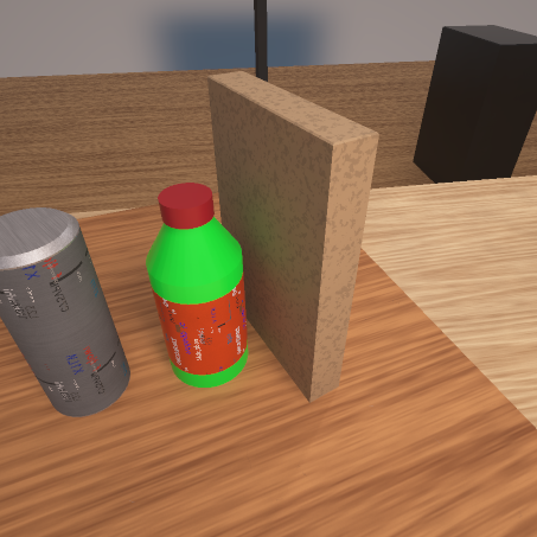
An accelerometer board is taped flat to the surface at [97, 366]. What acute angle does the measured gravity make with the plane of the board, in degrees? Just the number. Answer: 0
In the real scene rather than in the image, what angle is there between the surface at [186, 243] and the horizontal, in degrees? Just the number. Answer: 59
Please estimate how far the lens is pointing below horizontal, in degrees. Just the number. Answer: 39
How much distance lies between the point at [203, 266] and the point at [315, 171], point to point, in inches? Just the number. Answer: 3
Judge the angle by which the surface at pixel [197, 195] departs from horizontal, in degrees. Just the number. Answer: 0
